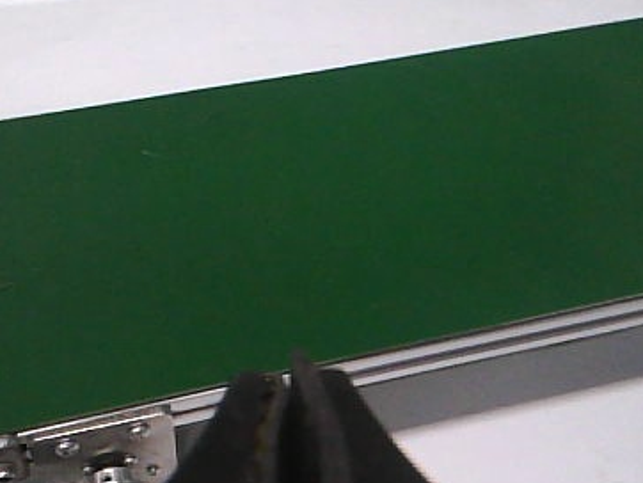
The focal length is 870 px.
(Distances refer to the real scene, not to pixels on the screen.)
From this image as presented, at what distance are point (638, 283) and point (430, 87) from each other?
127mm

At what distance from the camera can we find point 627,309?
34.2 cm

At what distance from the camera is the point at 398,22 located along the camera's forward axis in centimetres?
54.2

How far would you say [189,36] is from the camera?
0.524 metres

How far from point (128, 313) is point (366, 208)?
0.345 ft

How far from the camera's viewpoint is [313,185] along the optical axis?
36.4cm

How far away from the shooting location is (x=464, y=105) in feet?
1.305

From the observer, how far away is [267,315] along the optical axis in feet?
1.065

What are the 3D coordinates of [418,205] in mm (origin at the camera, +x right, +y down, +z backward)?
(40, -15, -361)

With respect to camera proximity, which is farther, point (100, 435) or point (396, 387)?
point (396, 387)

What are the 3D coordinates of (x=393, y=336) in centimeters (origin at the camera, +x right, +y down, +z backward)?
(2.6, 3.5, -32.3)

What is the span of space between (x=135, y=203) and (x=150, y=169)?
1.9cm

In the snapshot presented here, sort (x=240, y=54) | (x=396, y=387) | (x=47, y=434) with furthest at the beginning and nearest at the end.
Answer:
(x=240, y=54) → (x=396, y=387) → (x=47, y=434)

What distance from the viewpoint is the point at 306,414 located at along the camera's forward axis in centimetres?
10.9

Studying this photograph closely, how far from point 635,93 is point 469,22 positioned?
0.531ft

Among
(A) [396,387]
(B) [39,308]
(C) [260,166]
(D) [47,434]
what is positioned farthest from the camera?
(C) [260,166]

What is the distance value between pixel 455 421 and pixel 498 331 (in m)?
0.069

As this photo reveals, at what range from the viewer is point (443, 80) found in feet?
1.334

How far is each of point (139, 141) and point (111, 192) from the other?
1.20 inches

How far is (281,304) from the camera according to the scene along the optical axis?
0.328 m

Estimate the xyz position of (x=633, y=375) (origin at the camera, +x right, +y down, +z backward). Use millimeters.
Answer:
(139, 60, -399)

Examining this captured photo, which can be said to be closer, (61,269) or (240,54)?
(61,269)

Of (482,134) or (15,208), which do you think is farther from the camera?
(482,134)
